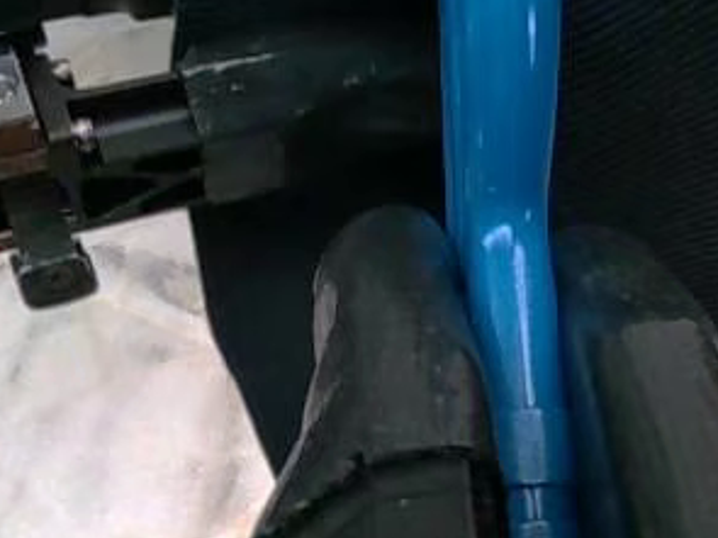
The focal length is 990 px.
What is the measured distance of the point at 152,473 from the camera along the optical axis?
115.7 cm

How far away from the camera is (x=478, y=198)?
3.47 inches

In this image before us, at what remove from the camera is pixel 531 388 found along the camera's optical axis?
7.6 centimetres

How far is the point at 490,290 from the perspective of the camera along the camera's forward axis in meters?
0.084

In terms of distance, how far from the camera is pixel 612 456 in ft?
0.213

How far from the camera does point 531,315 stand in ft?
0.269

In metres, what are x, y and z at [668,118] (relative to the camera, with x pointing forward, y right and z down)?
(0.112, 0.035, -0.017)

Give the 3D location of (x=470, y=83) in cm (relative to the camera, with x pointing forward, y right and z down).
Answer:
(8.7, 1.0, -1.6)

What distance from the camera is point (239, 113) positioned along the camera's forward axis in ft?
0.437

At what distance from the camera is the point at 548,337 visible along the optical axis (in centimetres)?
8.1

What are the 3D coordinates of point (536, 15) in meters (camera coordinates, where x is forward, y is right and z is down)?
(0.086, 0.015, -0.021)

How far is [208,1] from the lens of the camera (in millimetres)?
130
